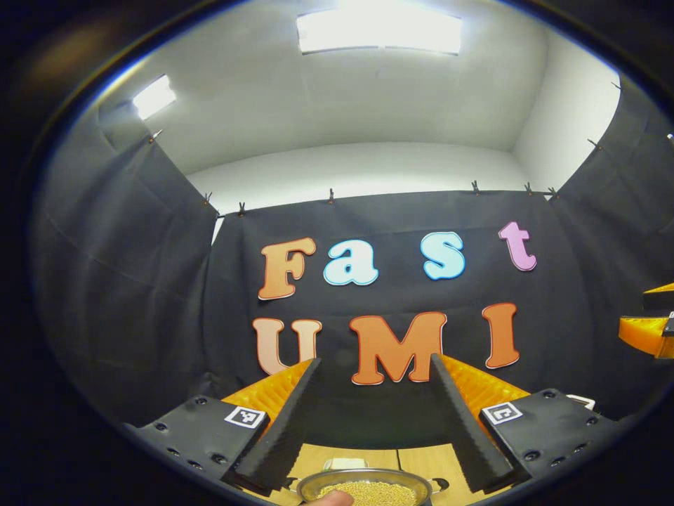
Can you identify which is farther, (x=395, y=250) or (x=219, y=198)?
(x=219, y=198)

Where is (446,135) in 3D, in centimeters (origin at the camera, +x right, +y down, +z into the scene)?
(121.3, -157.3, 202.7)

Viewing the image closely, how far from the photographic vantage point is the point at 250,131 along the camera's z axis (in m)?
2.01

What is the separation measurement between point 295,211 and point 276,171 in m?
1.17

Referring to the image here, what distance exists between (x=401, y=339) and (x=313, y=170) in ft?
6.25

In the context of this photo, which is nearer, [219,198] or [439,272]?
[439,272]

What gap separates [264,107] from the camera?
5.575ft

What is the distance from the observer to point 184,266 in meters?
0.88

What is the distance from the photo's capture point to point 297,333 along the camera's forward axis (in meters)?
0.81

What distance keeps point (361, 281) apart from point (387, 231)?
0.30m

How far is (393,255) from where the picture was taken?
0.91 metres

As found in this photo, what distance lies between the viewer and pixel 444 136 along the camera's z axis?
2047 mm

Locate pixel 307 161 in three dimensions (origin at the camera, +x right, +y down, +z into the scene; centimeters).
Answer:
(-33.5, -106.0, 211.7)

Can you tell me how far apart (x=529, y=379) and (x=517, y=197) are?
1.08 meters

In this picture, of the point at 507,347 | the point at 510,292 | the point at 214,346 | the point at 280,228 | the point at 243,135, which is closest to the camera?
the point at 507,347

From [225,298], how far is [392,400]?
86.2 centimetres

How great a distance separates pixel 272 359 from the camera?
0.77m

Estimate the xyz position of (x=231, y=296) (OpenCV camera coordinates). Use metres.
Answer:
(-0.510, 0.228, 0.960)

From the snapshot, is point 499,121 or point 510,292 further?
point 499,121

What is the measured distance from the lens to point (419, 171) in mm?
1899

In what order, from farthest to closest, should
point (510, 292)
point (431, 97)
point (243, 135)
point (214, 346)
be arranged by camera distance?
point (243, 135) > point (431, 97) > point (214, 346) > point (510, 292)

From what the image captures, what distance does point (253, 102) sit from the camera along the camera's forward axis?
159.9 cm

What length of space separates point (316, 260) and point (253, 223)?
555 mm
